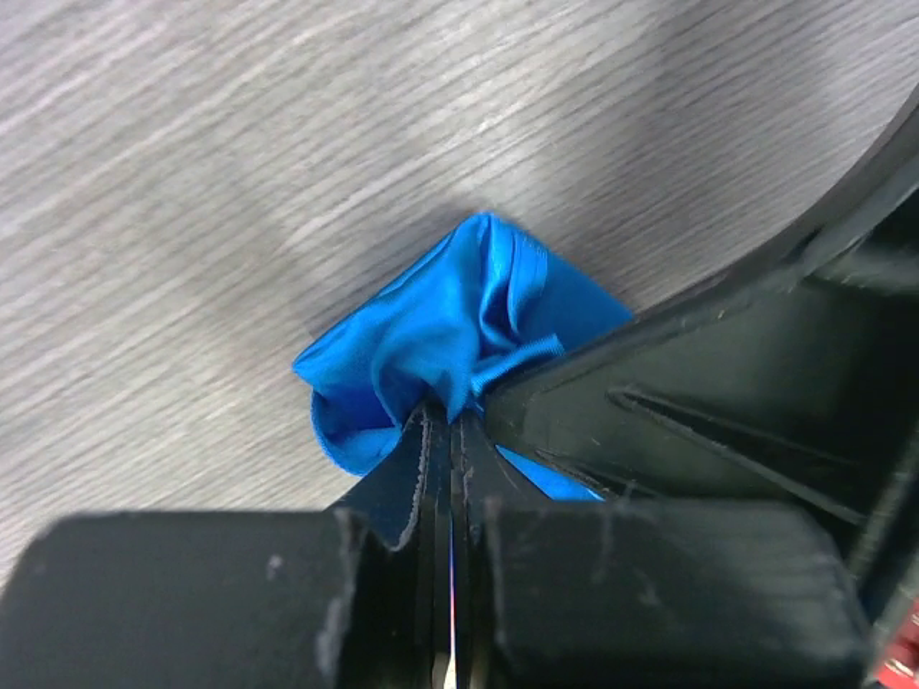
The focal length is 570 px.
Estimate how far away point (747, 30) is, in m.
0.141
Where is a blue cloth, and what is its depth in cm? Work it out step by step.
Position in the image: (490, 305)
Opposite edges: (312, 408), (562, 261)
Size in pixels = √((562 − 312)² + (408 − 261)²) = 290 px
True size ≈ 7.6 cm
Distance = focal length × true size ÷ size in pixels = 570 × 7.6 ÷ 290 = 14.9 cm
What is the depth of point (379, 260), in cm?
14.7
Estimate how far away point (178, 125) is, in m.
0.129
